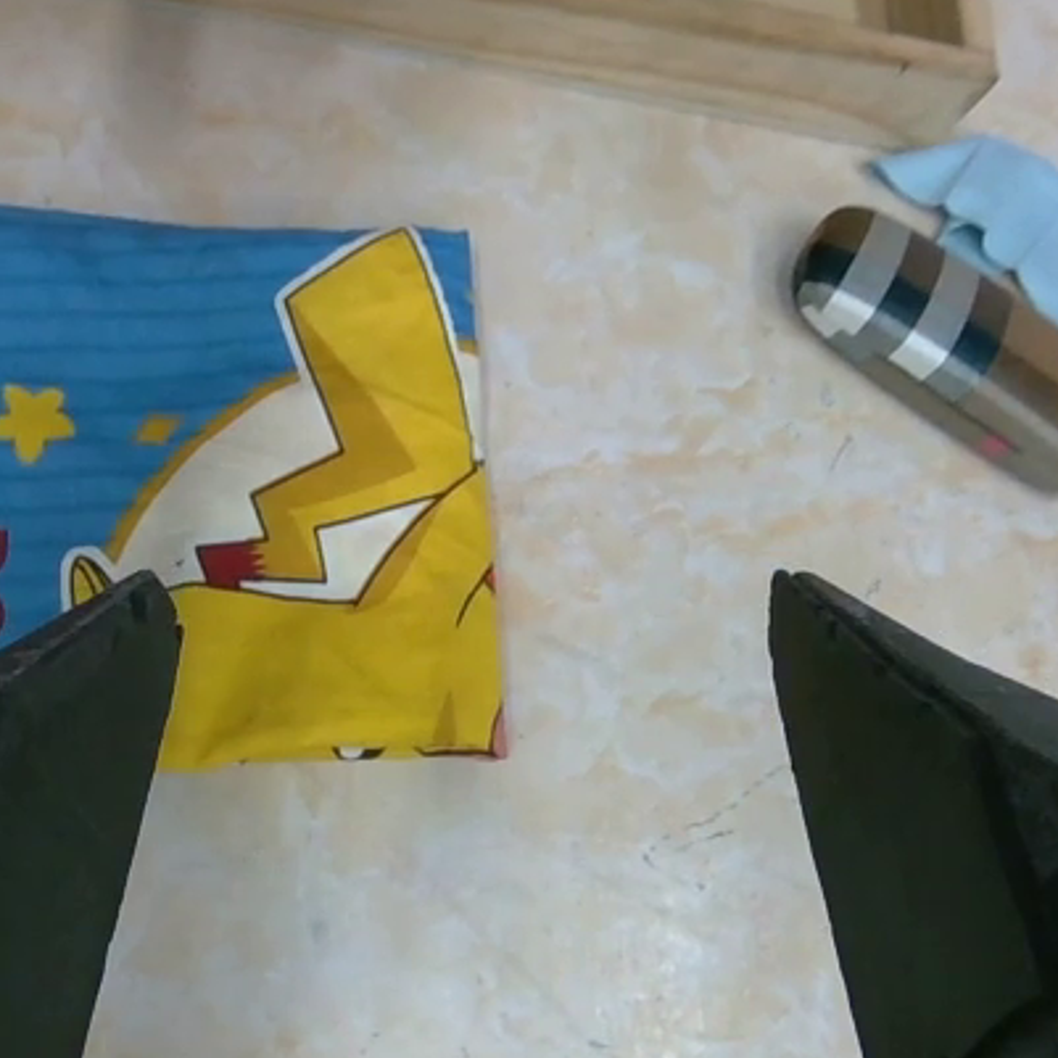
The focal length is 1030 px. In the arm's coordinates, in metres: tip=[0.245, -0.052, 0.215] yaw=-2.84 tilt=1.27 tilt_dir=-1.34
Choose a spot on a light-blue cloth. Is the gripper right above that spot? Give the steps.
Light-blue cloth: pixel (1025, 222)
Spot straight below the gripper: (354, 757)
Gap right in the picture ≈ 0.297 m
Gap up in the picture ≈ 0.246 m
Picture right, in the arm's axes = (cos(yaw), sin(yaw)) = (cos(-2.84), sin(-2.84)) = (-0.955, -0.297)
Picture up, in the arm's axes = (-sin(yaw), cos(yaw)) = (0.297, -0.955)
Move = gap right * picture right + gap up * picture up = 0.297 * (-0.955, -0.297) + 0.246 * (0.297, -0.955) = (-0.211, -0.323) m
Goal = tip + move = (0.245, -0.052) + (-0.211, -0.323) = (0.034, -0.375) m
Length of the move = sqrt((-0.211)^2 + (-0.323)^2) = 0.386 m
Lined up (within 0.02 m)? 0.386 >= 0.02, so no
